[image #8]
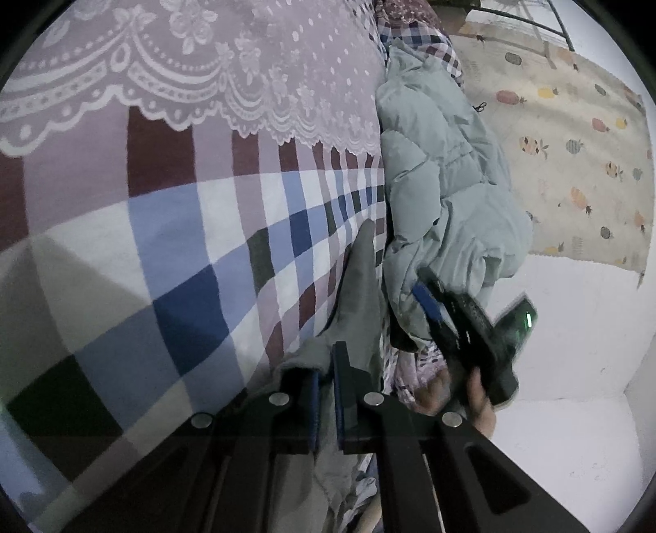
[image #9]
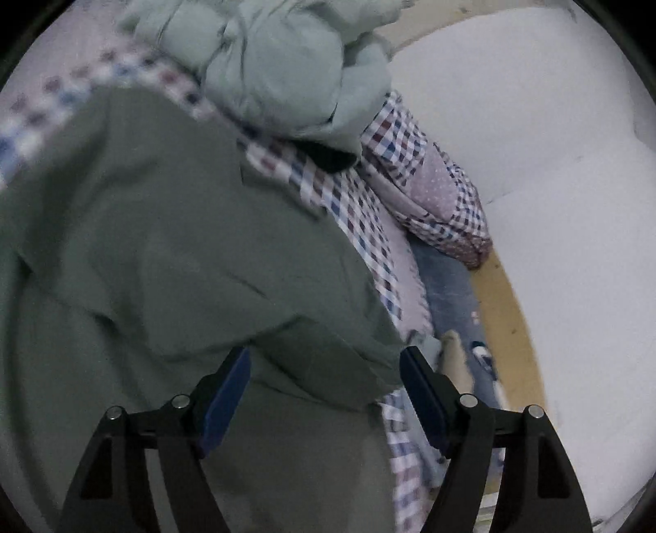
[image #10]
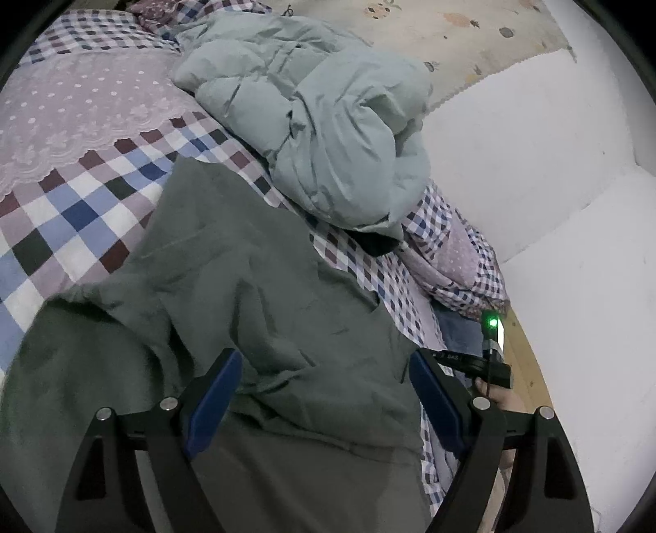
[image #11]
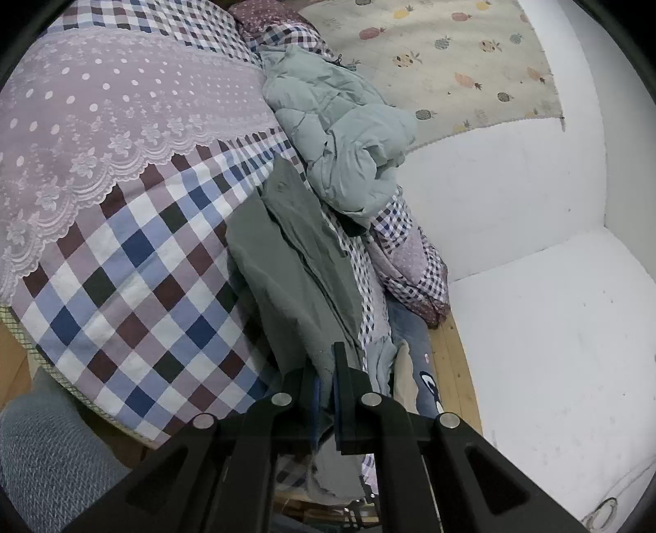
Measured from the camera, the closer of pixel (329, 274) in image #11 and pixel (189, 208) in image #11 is pixel (189, 208) in image #11.
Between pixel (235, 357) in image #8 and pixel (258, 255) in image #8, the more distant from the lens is pixel (258, 255) in image #8.
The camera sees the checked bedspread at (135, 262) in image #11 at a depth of 16.5 centimeters.
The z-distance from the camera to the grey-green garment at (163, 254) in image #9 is 15.6 centimeters.
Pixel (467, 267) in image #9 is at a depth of 106.5 centimeters.
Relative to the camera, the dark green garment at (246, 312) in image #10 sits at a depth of 15.0 centimeters.
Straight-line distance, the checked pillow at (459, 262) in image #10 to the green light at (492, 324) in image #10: 55.3 centimeters.
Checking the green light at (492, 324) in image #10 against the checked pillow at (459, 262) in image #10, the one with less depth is the green light.
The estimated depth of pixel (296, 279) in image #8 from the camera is 14.7 centimeters.
